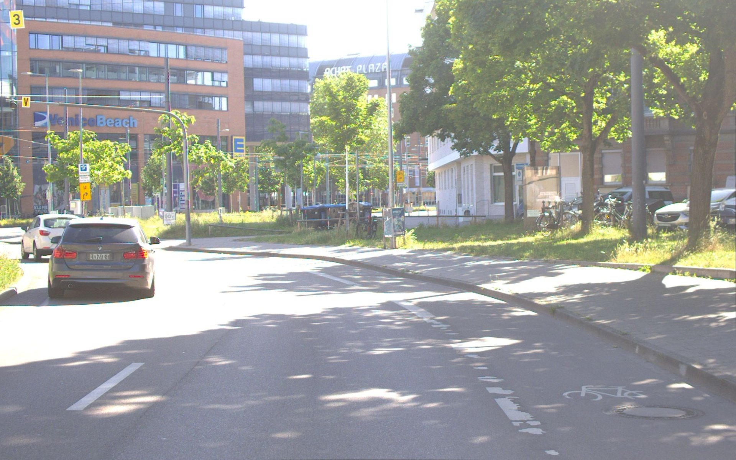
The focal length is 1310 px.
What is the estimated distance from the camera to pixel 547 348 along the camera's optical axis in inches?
557

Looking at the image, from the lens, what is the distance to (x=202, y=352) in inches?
535

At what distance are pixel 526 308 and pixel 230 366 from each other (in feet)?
27.1

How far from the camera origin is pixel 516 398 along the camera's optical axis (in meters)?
10.4

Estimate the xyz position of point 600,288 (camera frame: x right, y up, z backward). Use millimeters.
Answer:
(3777, -1013, -21081)

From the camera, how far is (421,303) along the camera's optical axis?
20.5 meters

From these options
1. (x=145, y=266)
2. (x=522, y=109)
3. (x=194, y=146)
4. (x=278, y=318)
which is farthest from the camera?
(x=194, y=146)

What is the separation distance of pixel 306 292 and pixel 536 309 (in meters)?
5.41

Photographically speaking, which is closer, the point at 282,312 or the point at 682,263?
the point at 282,312

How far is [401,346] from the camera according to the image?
47.6 feet

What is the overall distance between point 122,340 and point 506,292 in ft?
30.9

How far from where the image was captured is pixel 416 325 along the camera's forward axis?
16964 millimetres

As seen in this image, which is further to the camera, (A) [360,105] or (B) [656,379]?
(A) [360,105]

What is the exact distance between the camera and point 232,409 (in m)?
9.82

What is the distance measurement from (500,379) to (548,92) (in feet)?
109

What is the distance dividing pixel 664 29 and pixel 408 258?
39.6 ft

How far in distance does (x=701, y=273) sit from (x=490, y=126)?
1117 inches

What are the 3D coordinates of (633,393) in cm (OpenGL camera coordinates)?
(218, -136, -1069)

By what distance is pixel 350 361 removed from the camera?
42.3ft

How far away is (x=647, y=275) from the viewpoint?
2261cm

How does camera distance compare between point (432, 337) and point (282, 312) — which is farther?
point (282, 312)

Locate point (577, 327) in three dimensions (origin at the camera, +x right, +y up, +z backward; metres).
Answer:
(2.71, -1.29, -16.83)

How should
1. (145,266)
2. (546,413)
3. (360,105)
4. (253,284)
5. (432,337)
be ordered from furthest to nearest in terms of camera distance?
(360,105)
(253,284)
(145,266)
(432,337)
(546,413)
